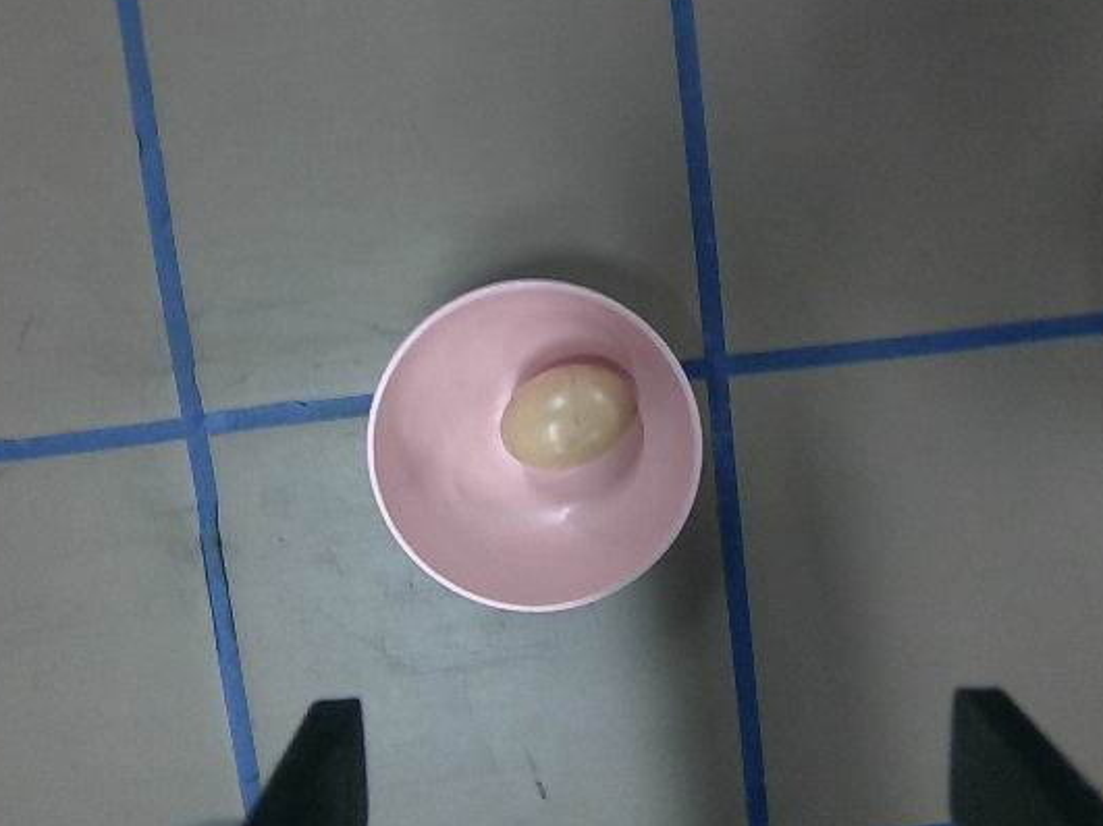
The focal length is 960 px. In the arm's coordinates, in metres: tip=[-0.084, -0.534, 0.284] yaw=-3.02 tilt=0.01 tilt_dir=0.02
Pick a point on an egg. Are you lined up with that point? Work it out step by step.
Egg: pixel (566, 414)
Going straight down, the gripper lands at: (607, 442)
Error right in the picture ≈ -0.019 m
Error up in the picture ≈ 0.013 m
Picture right, in the arm's axes = (cos(yaw), sin(yaw)) = (cos(-3.02), sin(-3.02)) = (-0.993, -0.121)
Picture up, in the arm's axes = (-sin(yaw), cos(yaw)) = (0.121, -0.993)
Move = error right × picture right + error up × picture up = -0.019 × (-0.993, -0.121) + 0.013 × (0.121, -0.993) = (0.020, -0.011) m
Target = tip + move = (-0.084, -0.534) + (0.020, -0.011) = (-0.064, -0.545) m
Length of the move = √(0.020² + (-0.011)²) = 0.023 m
Lined up (within 0.02 m)? 0.023 ≥ 0.02, so no
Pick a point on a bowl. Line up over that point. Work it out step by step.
Bowl: pixel (524, 538)
Going straight down, the gripper lands at: (607, 442)
Error right in the picture ≈ -0.037 m
Error up in the picture ≈ -0.046 m
Picture right, in the arm's axes = (cos(yaw), sin(yaw)) = (cos(-3.02), sin(-3.02)) = (-0.993, -0.121)
Picture up, in the arm's axes = (-sin(yaw), cos(yaw)) = (0.121, -0.993)
Move = error right × picture right + error up × picture up = -0.037 × (-0.993, -0.121) + (-0.046) × (0.121, -0.993) = (0.031, 0.050) m
Target = tip + move = (-0.084, -0.534) + (0.031, 0.050) = (-0.053, -0.484) m
Length of the move = √(0.031² + 0.050²) = 0.059 m
Lined up before the move (within 0.02 m)? 0.059 ≥ 0.02, so no
